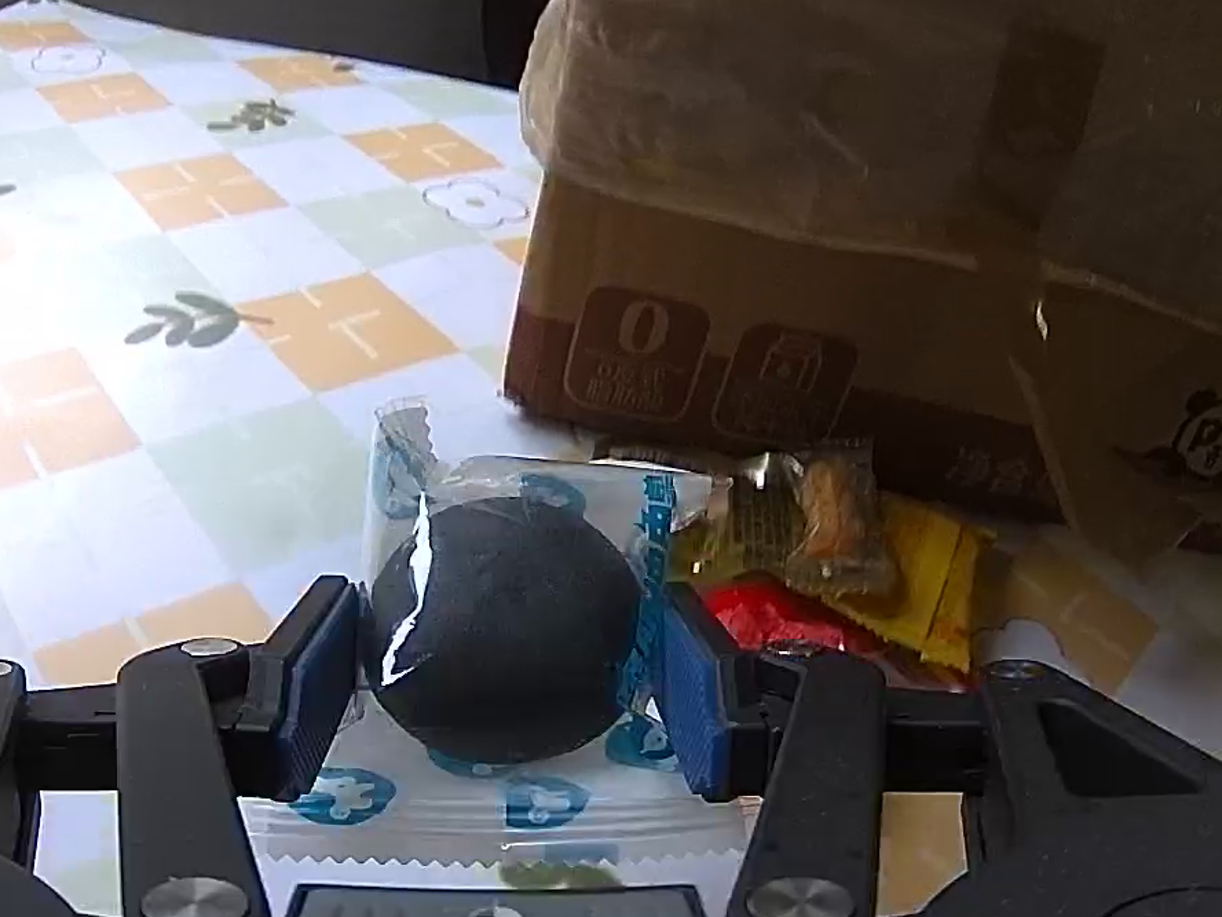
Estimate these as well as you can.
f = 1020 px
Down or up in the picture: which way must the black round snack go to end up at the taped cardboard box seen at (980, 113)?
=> up
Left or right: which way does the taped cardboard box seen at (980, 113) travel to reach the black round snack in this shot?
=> left
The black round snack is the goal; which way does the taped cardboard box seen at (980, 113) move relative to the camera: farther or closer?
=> closer
